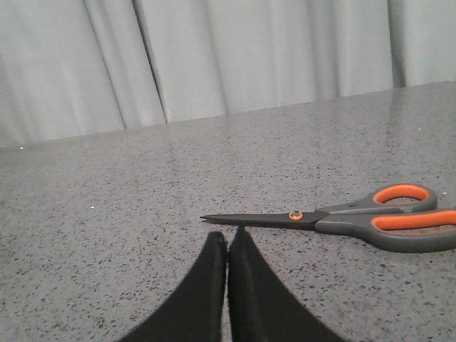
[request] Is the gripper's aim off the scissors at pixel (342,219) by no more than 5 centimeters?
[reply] no
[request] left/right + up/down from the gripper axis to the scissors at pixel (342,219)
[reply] 0.086 meters to the right, 0.062 meters down
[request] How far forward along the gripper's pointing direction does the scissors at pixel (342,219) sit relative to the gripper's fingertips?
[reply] about 0.128 meters
